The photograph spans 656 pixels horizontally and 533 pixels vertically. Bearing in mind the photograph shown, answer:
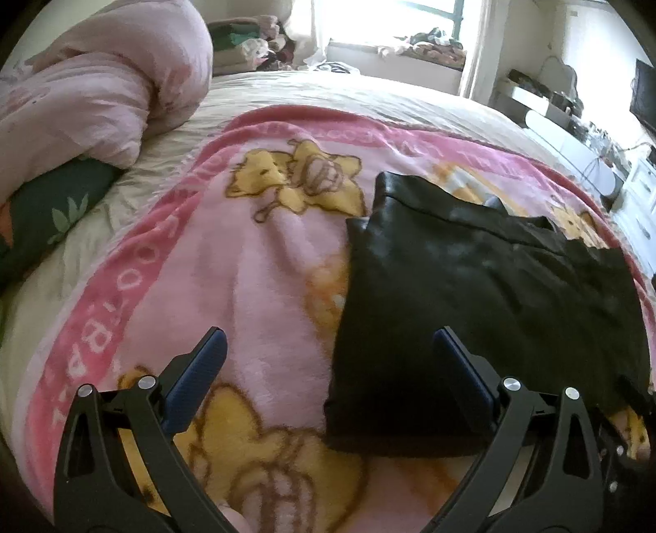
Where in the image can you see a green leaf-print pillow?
(53, 205)

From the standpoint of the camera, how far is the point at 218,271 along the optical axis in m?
0.22

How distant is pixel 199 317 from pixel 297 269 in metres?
0.10

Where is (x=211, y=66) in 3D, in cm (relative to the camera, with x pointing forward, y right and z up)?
(49.4, -33.3, 56.8)

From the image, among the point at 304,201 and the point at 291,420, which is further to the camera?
the point at 304,201

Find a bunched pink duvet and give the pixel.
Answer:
(102, 90)

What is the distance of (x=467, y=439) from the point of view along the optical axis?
0.343 ft

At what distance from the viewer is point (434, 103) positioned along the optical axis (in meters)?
0.83

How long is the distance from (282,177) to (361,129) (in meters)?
0.25

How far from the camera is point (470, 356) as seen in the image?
8.2cm

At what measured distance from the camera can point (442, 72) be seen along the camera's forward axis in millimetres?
1812

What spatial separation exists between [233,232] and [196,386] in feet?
0.67

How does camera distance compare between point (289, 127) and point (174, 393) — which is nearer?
point (174, 393)

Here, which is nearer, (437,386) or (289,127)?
(437,386)

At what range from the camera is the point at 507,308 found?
159 millimetres

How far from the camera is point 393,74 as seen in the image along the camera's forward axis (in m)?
1.94

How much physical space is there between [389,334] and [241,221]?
204 mm

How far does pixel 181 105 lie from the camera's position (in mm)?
474

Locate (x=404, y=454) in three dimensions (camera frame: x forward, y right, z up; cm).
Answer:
(11.4, 4.5, -11.1)
